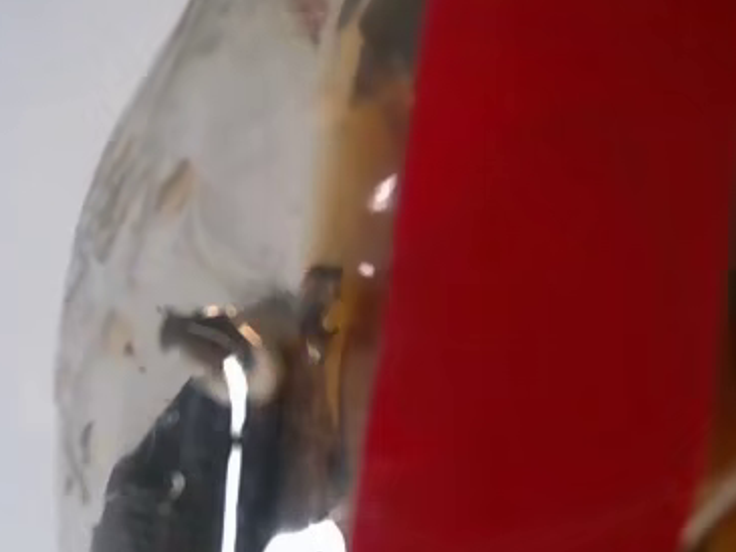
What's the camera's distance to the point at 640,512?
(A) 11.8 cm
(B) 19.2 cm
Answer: (A)
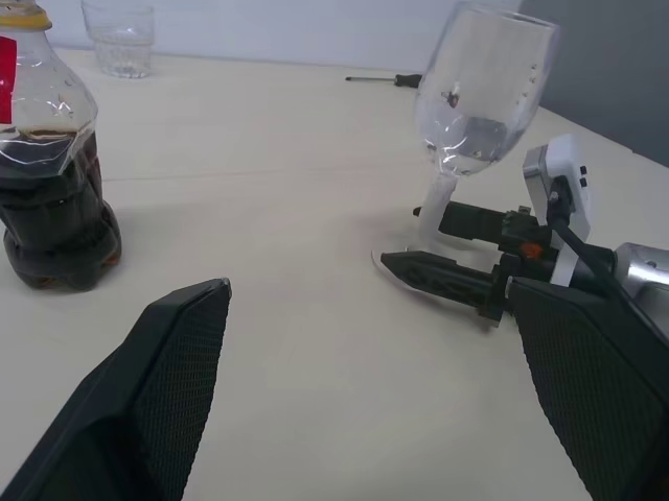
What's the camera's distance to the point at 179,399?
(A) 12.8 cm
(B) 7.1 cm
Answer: (B)
